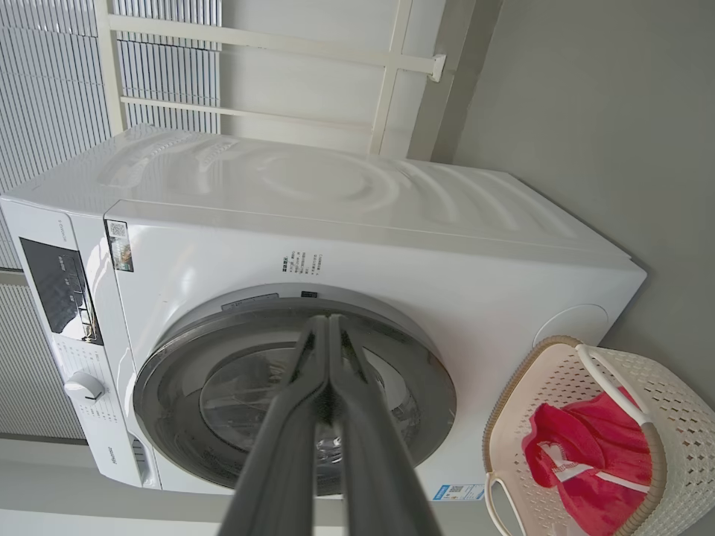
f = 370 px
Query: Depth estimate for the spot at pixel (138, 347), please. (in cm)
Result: The camera is 48.4 centimetres from the spot at pixel (138, 347).
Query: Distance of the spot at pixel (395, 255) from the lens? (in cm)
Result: 46.4 centimetres, roughly.
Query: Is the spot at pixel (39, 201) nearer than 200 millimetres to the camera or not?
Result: No.
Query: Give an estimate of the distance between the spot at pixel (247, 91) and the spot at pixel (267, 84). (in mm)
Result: Straight line: 66 millimetres.
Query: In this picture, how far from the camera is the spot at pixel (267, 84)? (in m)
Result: 1.202 metres from the camera.
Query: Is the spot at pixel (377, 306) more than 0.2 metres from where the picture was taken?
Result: Yes.
